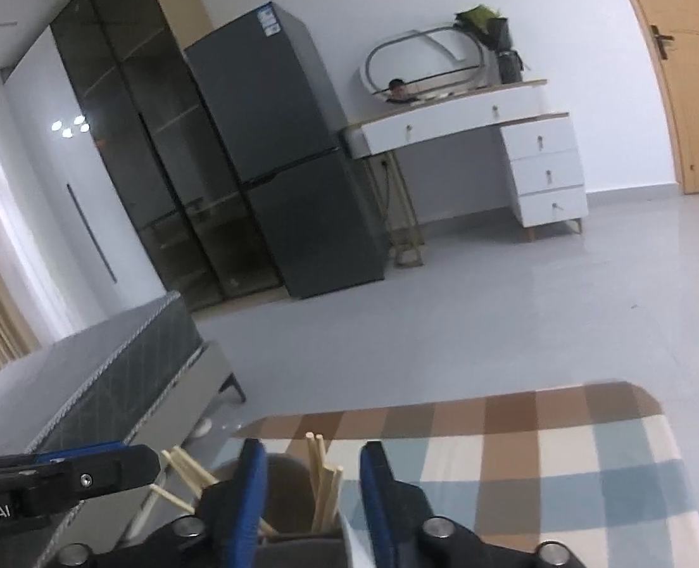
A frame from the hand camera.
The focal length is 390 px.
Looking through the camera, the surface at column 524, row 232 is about 183 cm away.
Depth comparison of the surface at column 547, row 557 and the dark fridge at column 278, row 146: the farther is the dark fridge at column 278, row 146.
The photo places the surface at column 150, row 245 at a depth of 208 cm.
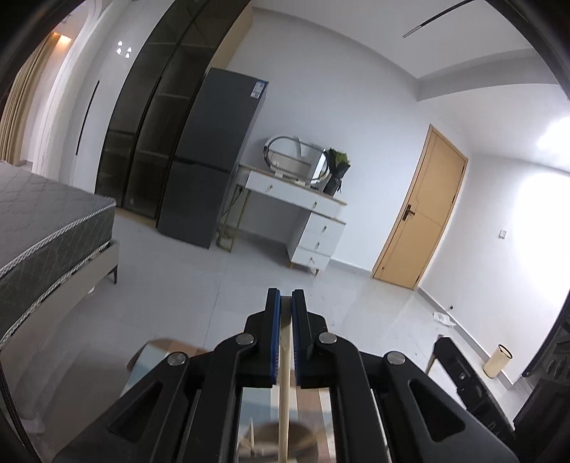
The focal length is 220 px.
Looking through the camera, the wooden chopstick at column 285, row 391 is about 11 cm away.
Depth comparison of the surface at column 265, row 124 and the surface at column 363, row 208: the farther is the surface at column 363, row 208.
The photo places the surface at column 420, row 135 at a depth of 202 cm.
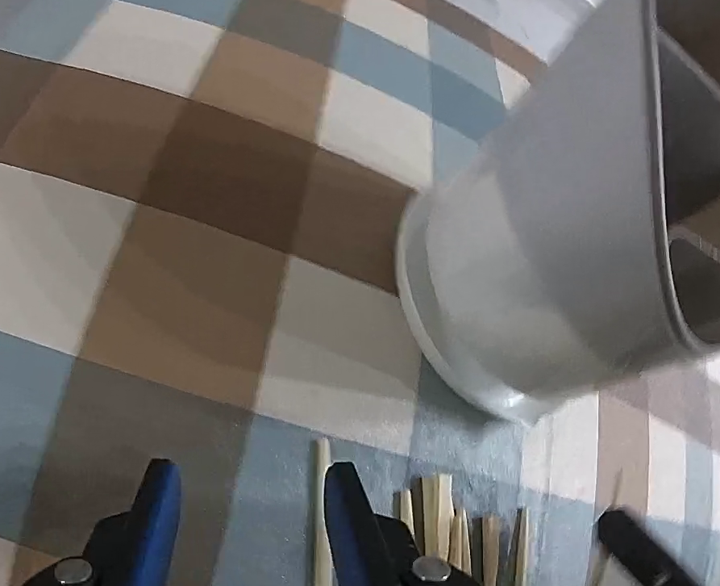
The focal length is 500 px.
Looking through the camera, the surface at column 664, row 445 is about 28 cm away.
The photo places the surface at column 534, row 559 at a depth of 19 cm.
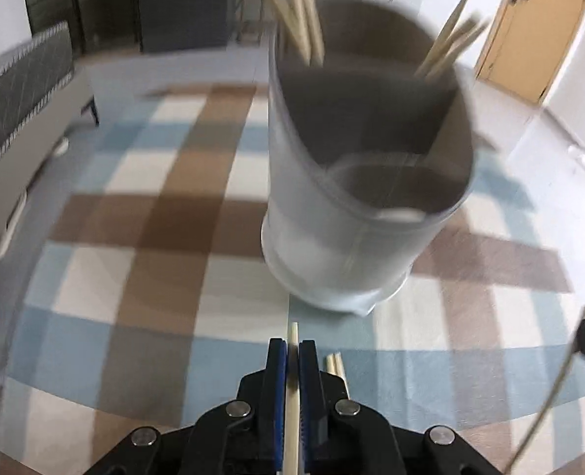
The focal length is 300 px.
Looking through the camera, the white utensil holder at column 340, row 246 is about 16 cm away.
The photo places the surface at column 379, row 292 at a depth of 21 cm.
